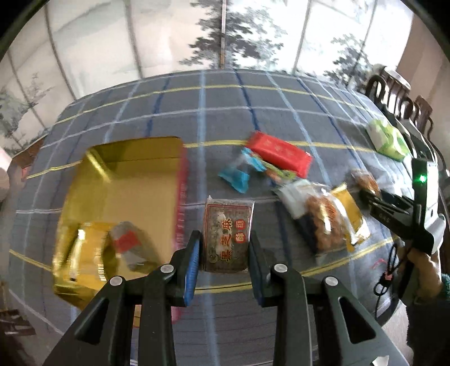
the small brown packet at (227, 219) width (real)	2.9 cm
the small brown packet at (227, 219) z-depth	11.0 cm
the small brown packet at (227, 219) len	4.9 cm
